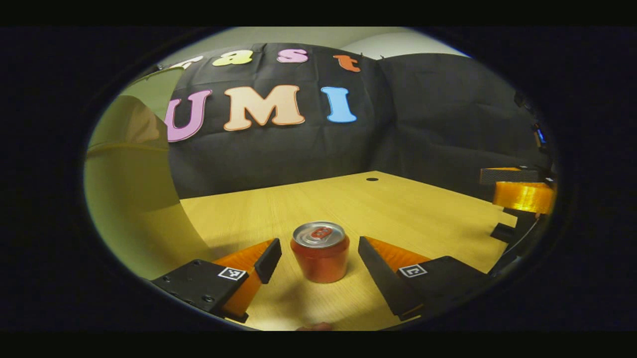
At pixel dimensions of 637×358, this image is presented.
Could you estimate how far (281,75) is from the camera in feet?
2.066

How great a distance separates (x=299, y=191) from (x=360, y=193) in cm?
25.3

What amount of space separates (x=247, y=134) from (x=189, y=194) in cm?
46.4

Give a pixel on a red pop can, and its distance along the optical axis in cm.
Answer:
(320, 263), 15.4 cm

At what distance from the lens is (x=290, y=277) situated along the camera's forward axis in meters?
0.197

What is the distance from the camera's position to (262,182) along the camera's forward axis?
738 mm

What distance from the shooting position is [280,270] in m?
0.213

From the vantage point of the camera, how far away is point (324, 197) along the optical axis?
0.561m

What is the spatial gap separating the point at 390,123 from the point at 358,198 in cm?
64.7

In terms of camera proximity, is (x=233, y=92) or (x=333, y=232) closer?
(x=333, y=232)

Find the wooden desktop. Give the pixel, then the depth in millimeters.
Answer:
(398,209), 409 millimeters

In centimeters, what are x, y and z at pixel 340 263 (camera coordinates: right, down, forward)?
(2.6, 11.4, 16.4)

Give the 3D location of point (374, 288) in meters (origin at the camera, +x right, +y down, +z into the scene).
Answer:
(0.078, 0.168, 0.158)

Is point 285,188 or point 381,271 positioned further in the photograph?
point 285,188

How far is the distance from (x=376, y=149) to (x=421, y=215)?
2.023 feet

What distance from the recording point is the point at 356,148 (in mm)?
849

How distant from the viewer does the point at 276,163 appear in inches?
29.08

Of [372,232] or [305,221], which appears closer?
[372,232]

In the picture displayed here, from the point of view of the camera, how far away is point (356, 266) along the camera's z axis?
212mm
